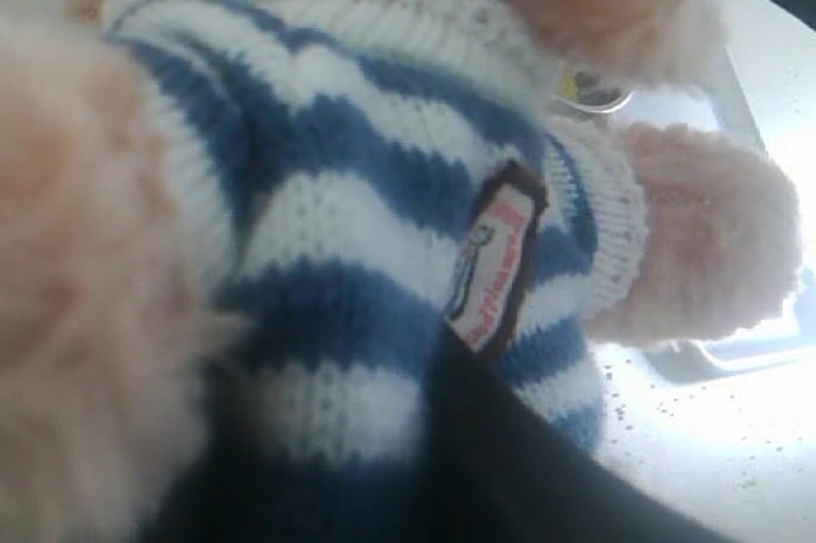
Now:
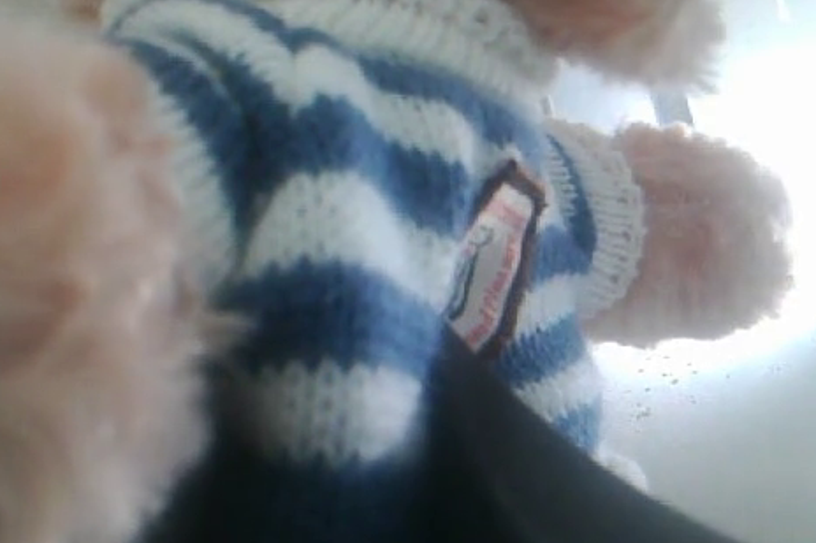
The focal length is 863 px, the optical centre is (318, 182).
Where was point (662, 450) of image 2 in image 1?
[771, 521]
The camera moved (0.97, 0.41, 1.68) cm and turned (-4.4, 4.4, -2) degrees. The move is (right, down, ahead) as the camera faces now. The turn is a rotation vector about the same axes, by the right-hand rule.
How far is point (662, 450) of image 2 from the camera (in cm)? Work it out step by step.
Same point in image 1: (771, 521)
Lens distortion: small
Without the rotation = (771, 521) rotated by (4.4, -4.4, 2) degrees = (669, 450)
Shift in x = 669 - 662 = 7 px, too small to triangulate
Estimated depth ≈ 41.1 cm
